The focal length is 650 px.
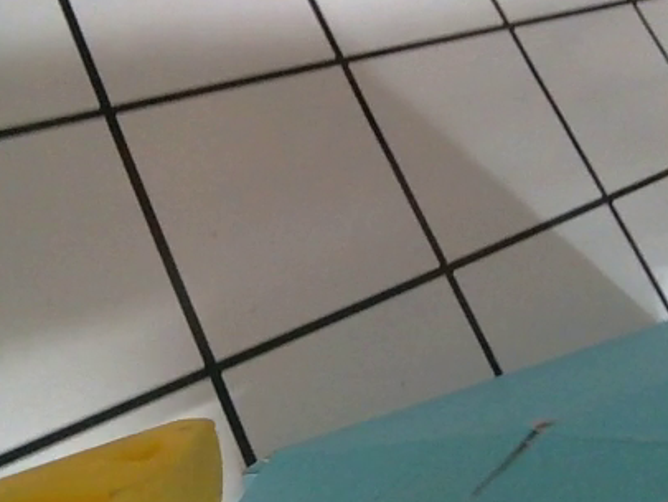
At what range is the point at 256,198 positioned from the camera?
24.5 centimetres

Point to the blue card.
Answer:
[639,425]

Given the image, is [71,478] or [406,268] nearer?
[71,478]

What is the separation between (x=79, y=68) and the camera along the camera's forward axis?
239 mm

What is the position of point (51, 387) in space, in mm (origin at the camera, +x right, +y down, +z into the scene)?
(-85, 41, 203)

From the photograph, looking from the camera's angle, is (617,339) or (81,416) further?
(617,339)

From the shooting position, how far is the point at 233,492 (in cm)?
21.0

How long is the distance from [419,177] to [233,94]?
83 mm

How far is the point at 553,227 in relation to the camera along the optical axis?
0.941 ft

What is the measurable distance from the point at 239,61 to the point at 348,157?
5.8 cm

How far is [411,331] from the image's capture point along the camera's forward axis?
0.25m

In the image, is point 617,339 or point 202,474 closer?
point 202,474

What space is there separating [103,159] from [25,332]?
0.06m

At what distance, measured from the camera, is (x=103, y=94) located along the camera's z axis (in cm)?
23.9

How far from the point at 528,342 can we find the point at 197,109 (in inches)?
6.30

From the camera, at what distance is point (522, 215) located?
28.3cm

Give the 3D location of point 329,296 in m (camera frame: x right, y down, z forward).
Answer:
(-0.002, 0.016, 0.242)

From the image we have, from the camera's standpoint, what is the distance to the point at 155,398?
0.21 meters
